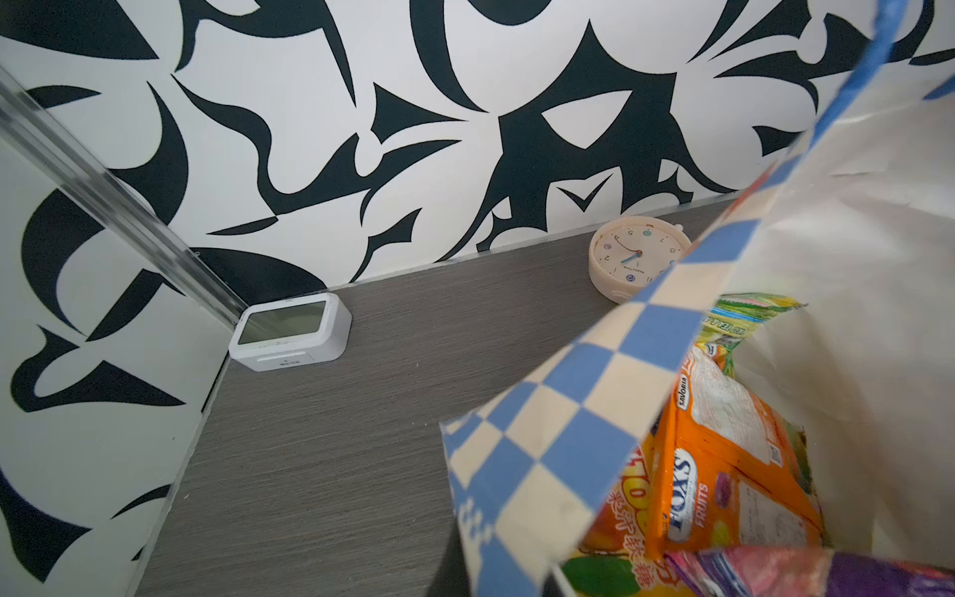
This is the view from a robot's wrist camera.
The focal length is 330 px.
To put the white digital clock at column 290, row 332 on the opposite side of the round cream clock at column 638, row 245 in the camera's view, should it be moved left or right?
A. left
B. right
B.

If the arm was aimed at the white digital clock at column 290, row 332 but stopped at the round cream clock at column 638, row 245, on which side of its target did it miss, left or right?
A. left
B. right
B.

